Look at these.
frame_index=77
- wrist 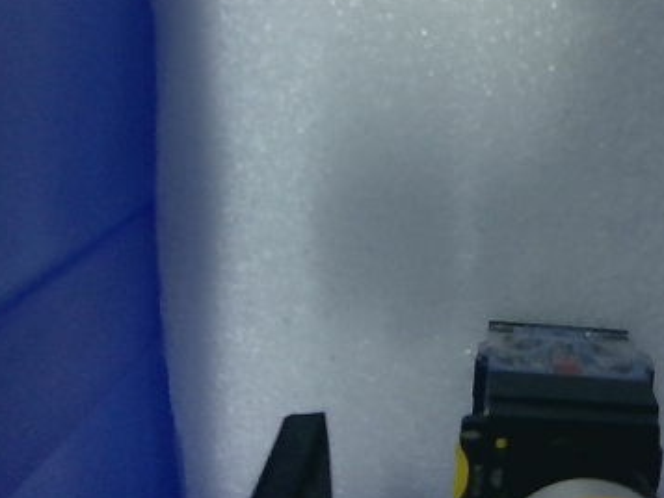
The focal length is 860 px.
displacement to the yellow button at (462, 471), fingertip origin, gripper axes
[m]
0.012 m to the left / 0.004 m down / 0.001 m back

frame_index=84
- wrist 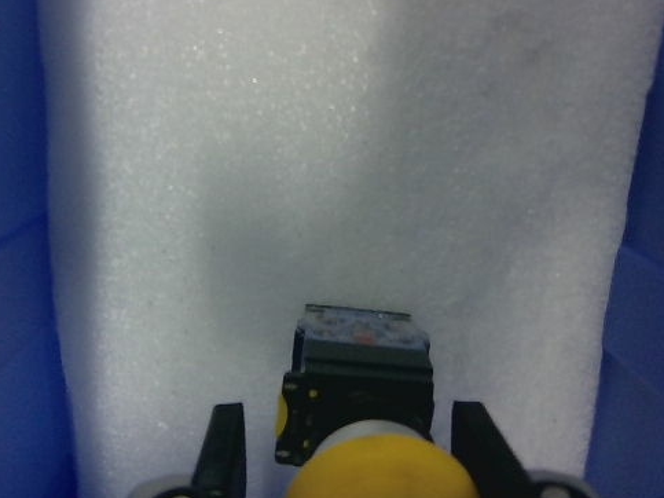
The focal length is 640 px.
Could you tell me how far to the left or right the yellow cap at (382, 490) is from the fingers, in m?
0.004 m to the right

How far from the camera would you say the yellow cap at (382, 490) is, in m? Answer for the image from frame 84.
0.119 m

